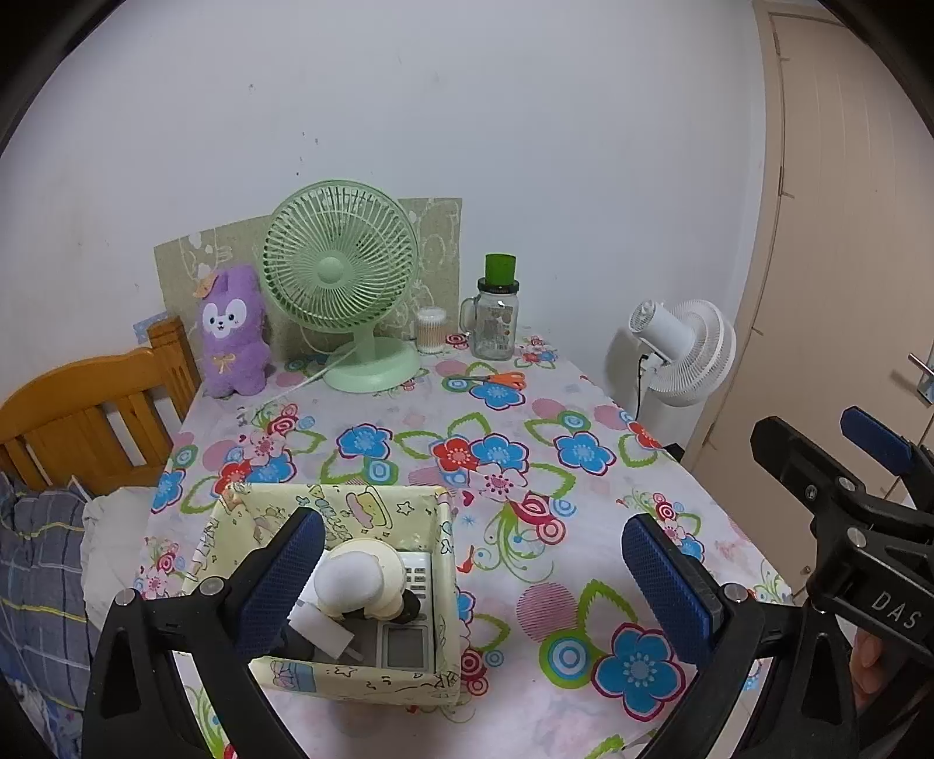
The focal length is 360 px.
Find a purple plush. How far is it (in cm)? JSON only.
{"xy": [233, 333], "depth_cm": 48.4}
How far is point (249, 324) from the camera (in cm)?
50.0
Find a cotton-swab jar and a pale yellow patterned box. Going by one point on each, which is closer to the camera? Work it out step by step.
Cotton-swab jar: at (431, 330), depth ≈ 64.1 cm
Pale yellow patterned box: at (350, 680), depth ≈ 14.6 cm
Compare the depths: 14.6 < 64.1
Closer: pale yellow patterned box
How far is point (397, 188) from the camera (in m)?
0.540
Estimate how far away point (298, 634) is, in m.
0.222
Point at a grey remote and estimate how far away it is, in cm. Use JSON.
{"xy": [405, 645], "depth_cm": 22.5}
